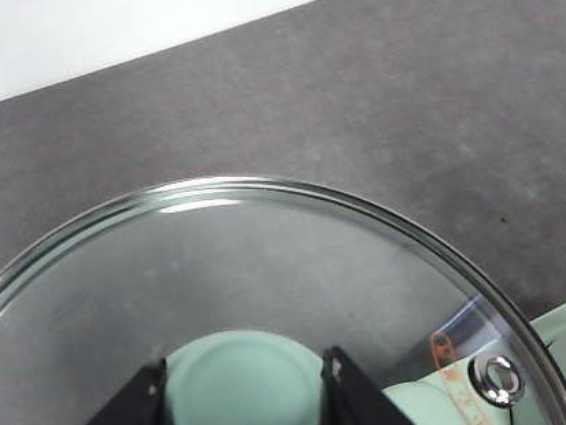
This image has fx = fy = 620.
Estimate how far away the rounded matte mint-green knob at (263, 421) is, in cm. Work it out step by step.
Real size: about 2.6 cm
Endpoints: (165, 421), (325, 421)
Size in the image = 325 - 165 = 160 px
Distance from the camera = focal length * real size / size in the image = 620 * 2.6 / 160 = 10.1 cm
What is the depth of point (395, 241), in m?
0.168
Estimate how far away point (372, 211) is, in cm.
17.3
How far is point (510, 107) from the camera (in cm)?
54.7
